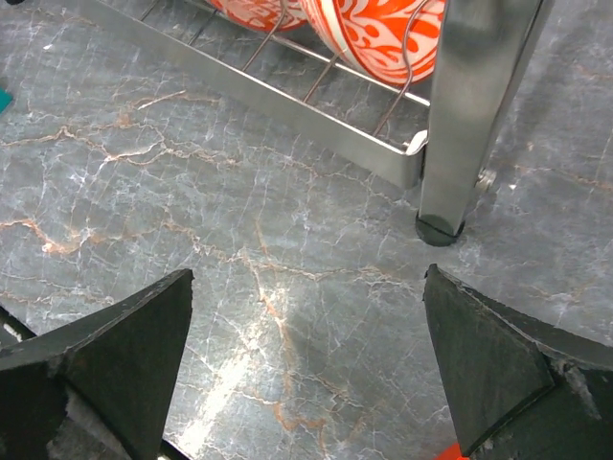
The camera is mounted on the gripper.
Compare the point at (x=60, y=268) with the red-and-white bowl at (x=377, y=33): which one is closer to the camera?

The red-and-white bowl at (x=377, y=33) is in front.

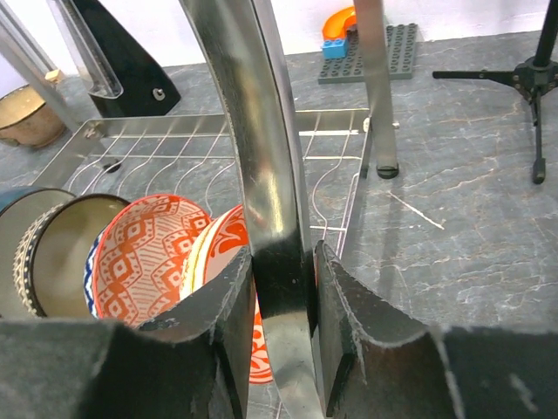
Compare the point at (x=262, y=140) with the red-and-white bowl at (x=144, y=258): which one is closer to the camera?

The point at (x=262, y=140) is in front.

